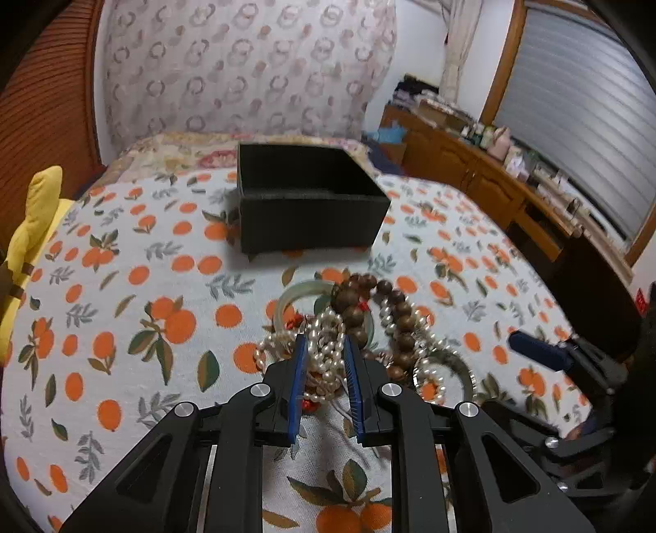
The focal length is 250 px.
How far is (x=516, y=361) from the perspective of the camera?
0.620 ft

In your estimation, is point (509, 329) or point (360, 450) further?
point (509, 329)

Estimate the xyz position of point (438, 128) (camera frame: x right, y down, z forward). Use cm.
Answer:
(77.5, -105.2, 141.3)

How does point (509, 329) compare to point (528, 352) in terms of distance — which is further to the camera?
point (509, 329)

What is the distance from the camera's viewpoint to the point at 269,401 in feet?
0.242

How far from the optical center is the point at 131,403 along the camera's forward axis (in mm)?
106

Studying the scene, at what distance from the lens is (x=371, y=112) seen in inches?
74.17

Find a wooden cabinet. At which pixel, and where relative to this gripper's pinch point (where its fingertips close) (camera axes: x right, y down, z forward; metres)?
[472,172], offset (0.881, -0.684, 1.127)

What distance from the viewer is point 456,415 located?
63mm

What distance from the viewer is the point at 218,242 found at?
8.30 inches

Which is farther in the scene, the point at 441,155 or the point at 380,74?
the point at 380,74

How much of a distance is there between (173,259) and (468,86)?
7.761ft

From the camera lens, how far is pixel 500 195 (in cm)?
110.9

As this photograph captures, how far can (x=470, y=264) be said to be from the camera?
0.276 meters

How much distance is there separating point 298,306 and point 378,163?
1219 mm

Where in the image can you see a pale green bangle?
(295, 293)

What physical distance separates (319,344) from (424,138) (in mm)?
1908

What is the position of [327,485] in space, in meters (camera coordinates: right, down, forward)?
(0.000, 0.115, 0.106)

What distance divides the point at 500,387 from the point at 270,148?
1.101 ft
